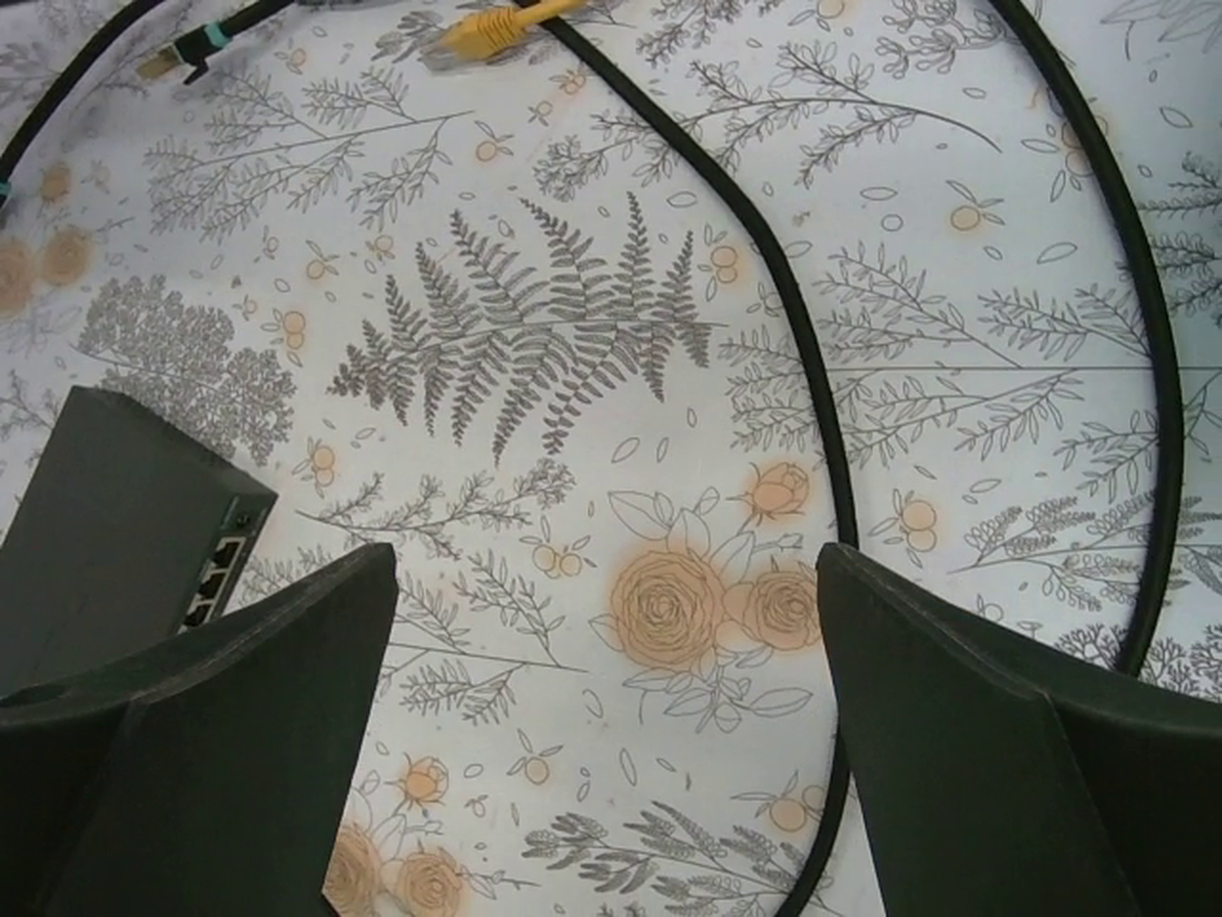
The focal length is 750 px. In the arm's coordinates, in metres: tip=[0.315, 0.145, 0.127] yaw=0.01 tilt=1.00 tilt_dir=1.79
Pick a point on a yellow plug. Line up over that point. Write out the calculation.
Yellow plug: pixel (493, 29)
Going straight down, the gripper lands at: (709, 553)
Offset right in the picture ≈ -0.076 m
Offset up in the picture ≈ 0.196 m
Picture right, in the arm's axes = (cos(yaw), sin(yaw)) = (cos(0.01), sin(0.01)) = (1.000, 0.010)
Picture up, in the arm's axes = (-sin(yaw), cos(yaw)) = (-0.010, 1.000)
Move = offset right × picture right + offset up × picture up = -0.076 × (1.000, 0.010) + 0.196 × (-0.010, 1.000) = (-0.078, 0.195) m
Goal = tip + move = (0.315, 0.145) + (-0.078, 0.195) = (0.237, 0.340) m
Distance to move = √((-0.078)² + 0.195²) = 0.210 m
Lined up before the move (within 0.02 m)? 0.210 ≥ 0.02, so no
